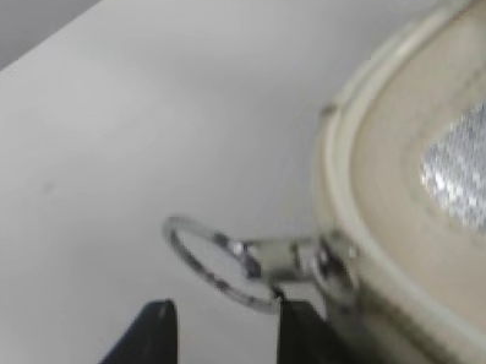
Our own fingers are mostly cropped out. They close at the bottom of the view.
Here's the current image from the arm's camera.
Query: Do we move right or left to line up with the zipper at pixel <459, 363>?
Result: Right!
